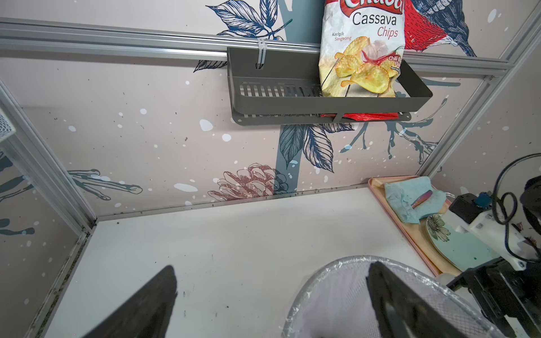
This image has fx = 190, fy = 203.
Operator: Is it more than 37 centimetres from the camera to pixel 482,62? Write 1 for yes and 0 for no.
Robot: 1
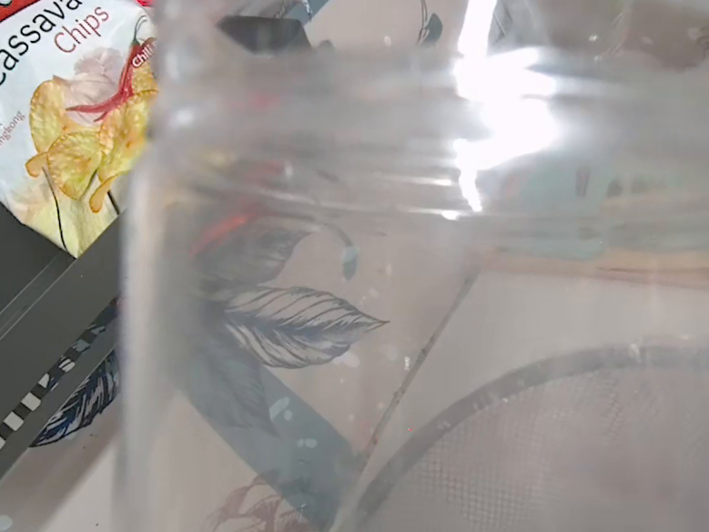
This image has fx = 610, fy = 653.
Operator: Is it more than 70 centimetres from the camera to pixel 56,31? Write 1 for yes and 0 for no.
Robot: 0
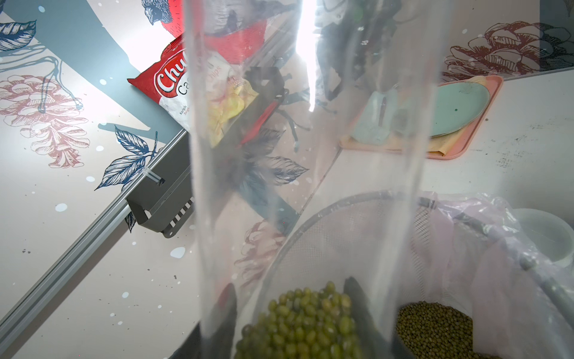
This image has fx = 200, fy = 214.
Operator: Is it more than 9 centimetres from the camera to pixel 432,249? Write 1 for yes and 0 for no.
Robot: 1
